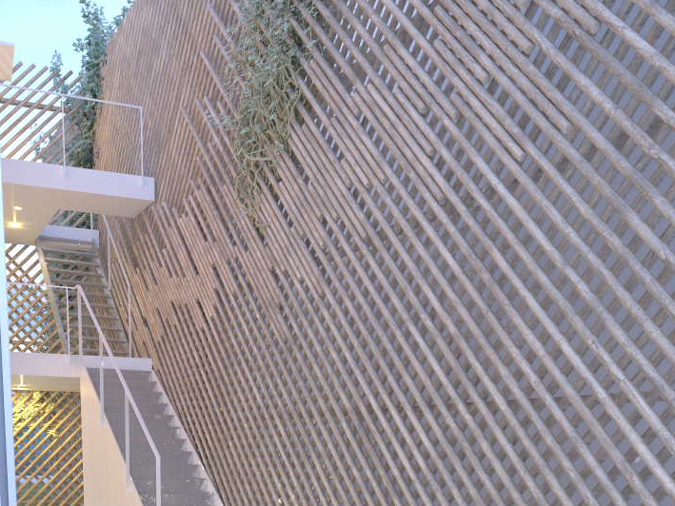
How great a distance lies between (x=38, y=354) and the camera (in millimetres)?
5889

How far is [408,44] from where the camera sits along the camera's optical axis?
3.83 m

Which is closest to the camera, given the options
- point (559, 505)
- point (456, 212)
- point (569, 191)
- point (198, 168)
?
point (559, 505)

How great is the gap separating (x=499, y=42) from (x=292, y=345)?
1.70 m

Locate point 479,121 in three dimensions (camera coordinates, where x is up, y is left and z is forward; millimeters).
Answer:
(421, -498, 3236)

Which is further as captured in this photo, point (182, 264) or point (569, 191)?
point (182, 264)

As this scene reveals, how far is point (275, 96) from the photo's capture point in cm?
460

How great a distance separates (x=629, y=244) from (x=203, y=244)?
132 inches

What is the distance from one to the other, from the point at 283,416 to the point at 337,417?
0.47 metres

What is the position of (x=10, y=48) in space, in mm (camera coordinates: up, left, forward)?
(1564, 2694, 7436)

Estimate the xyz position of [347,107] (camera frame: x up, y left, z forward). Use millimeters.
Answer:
(600, -39, 4085)

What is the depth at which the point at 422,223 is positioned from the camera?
3423 millimetres

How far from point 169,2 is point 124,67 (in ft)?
3.85

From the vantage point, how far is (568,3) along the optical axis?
9.67 feet

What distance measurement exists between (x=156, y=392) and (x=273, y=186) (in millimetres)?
2040

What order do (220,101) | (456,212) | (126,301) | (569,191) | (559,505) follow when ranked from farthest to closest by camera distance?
(126,301), (220,101), (456,212), (569,191), (559,505)

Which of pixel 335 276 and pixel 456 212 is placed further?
pixel 335 276

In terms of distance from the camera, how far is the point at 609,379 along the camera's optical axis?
2.55 metres

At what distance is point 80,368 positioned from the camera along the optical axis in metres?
5.85

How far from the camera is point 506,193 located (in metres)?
3.03

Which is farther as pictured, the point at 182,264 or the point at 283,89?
the point at 182,264

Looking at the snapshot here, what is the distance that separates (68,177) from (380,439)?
3.79 m

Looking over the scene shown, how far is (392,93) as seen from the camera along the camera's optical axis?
12.4 ft
